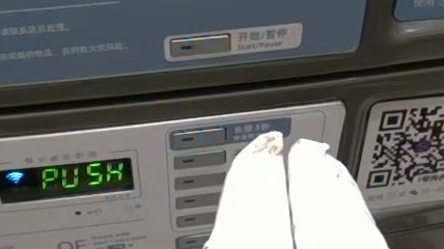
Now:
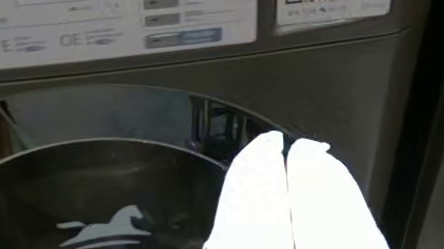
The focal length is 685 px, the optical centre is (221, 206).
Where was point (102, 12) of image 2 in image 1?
[117, 215]
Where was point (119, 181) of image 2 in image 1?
out of view
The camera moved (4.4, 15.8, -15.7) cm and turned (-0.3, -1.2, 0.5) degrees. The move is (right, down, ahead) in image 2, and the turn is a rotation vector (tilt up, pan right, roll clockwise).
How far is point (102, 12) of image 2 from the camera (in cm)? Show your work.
Match in image 1: (117, 215)
Lens distortion: small
Without the rotation = (117, 215) rotated by (0.3, 1.2, -0.5) degrees = (132, 212)
Shift in y = 212 - 12 = 200 px
Pixels from centre = 212 - 206 = 6 px
Depth = (focal length * move down - pixels from centre * move ahead) / shift = (685 * 15.8 - 6 * (-15.7)) / 200 = (10823 - (-94.2)) / 200 = 10917.2 / 200 = 54.6 cm
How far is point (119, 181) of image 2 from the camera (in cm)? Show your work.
Match in image 1: out of view, so can't triangulate
Estimated depth ≈ 70.9 cm
